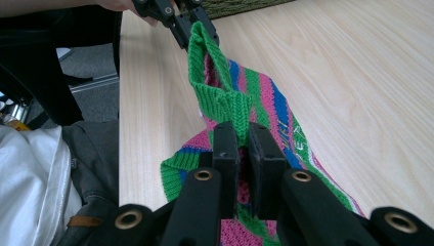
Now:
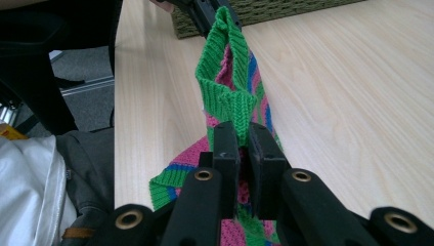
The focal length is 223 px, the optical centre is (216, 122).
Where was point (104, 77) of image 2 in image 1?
[111, 74]
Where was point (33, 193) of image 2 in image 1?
[36, 180]
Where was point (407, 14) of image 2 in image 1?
out of view
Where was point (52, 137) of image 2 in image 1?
[58, 128]
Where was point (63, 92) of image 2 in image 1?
[73, 89]
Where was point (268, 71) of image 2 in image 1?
[279, 54]
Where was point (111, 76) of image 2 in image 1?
[116, 73]
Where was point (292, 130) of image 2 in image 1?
[305, 113]
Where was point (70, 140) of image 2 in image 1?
[76, 130]
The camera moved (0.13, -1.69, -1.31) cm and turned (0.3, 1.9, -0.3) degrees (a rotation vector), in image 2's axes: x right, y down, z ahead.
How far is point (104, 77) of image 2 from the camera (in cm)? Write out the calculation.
Match in image 1: (111, 74)
Lens distortion: small
With the camera's turn undone = (111, 74) rotated by (-0.3, -1.9, 0.3) degrees = (102, 74)
Disparity in y = 74 - 77 = -3 px, too small to triangulate
Estimated depth ≈ 128.8 cm
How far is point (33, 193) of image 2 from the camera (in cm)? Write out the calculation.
Match in image 1: (36, 180)
Lens distortion: small
With the camera's turn undone = (36, 180) rotated by (-0.3, -1.9, 0.3) degrees = (23, 182)
Disparity in y = 182 - 193 = -11 px
Pixels from centre = 182 - 122 = 60 px
Depth = (focal length · move down - pixels from centre · move ahead) / disparity = (223 · (-1.69) - 60 · (-1.31)) / (-11) = (-376.87 - (-78.6)) / (-11) = -298.27 / (-11) = 27.1 cm
